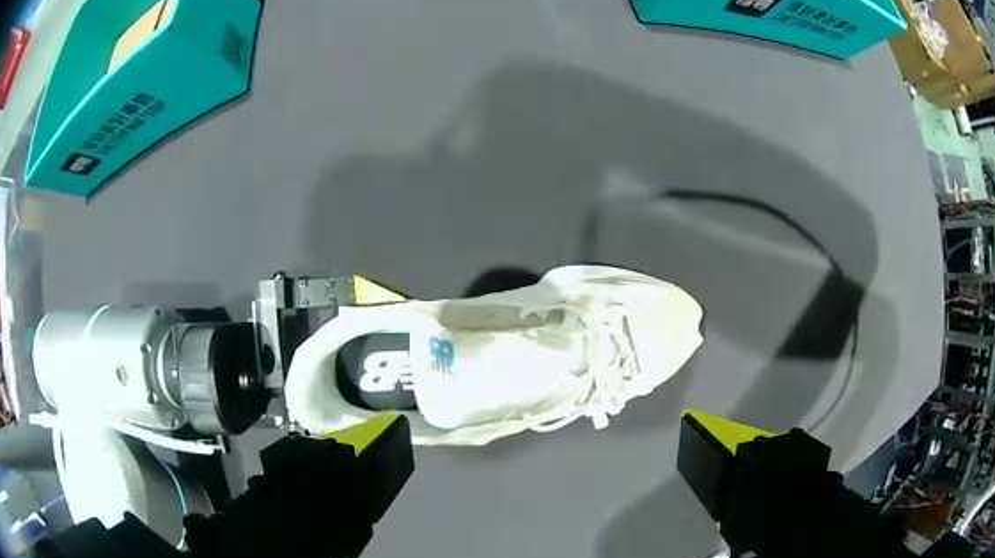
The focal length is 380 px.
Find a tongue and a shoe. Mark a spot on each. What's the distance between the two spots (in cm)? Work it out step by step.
Tongue: pixel (476, 376), depth: about 19.9 cm
Shoe: pixel (556, 353), depth: about 21.4 cm
Gap across the image: about 4.5 cm
Depth gap = 21.4 - 19.9 = 1.5 cm
Distance = sqrt(gap across the image^2 + depth gap^2) = sqrt(4.5^2 + 1.5^2) = 4.7 cm
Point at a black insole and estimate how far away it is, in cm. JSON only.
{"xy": [373, 364], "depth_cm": 23.9}
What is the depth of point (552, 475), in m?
0.303
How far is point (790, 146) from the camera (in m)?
0.332
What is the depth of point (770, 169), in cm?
32.8
